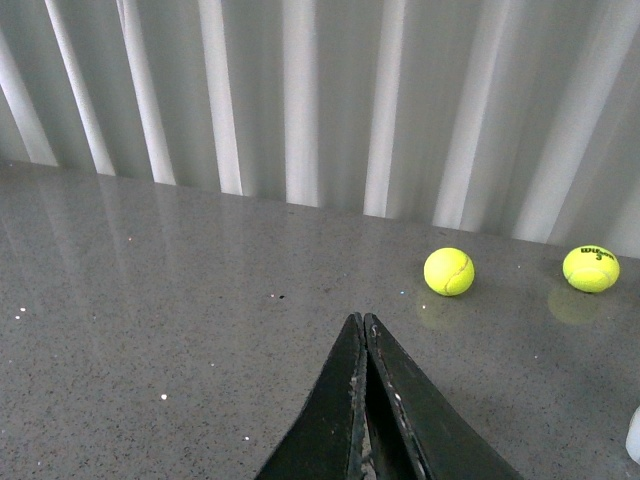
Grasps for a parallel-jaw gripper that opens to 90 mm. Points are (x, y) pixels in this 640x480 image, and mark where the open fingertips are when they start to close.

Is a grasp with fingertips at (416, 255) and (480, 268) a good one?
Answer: No

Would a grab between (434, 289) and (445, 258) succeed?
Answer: Yes

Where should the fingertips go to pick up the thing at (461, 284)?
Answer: [[418, 266], [478, 283]]

